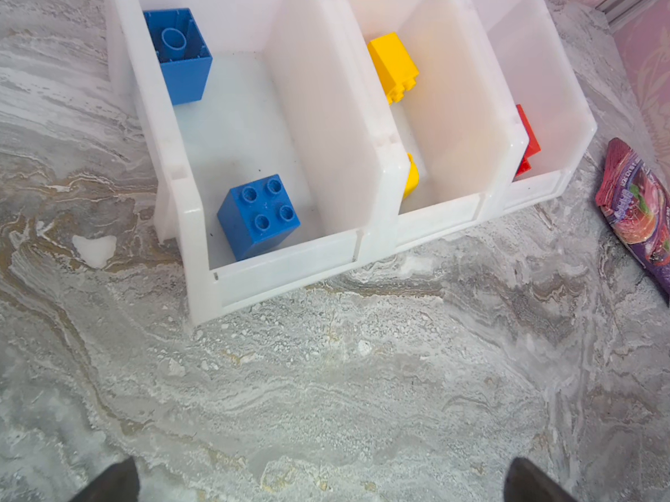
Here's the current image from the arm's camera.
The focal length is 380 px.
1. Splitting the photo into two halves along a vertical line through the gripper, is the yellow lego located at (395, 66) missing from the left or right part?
Left.
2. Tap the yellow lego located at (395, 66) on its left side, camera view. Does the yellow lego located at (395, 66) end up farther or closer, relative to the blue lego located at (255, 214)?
Farther.
